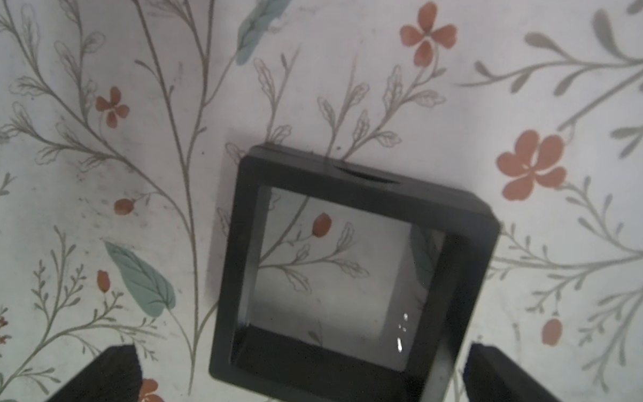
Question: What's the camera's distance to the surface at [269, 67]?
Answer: Close to 108 mm.

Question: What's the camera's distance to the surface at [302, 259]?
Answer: Close to 126 mm.

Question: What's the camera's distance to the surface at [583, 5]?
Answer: Close to 95 mm.

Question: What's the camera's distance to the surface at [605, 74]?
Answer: Close to 99 mm.

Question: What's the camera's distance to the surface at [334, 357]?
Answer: Close to 132 mm.

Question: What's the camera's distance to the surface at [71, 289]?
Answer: Close to 140 mm.

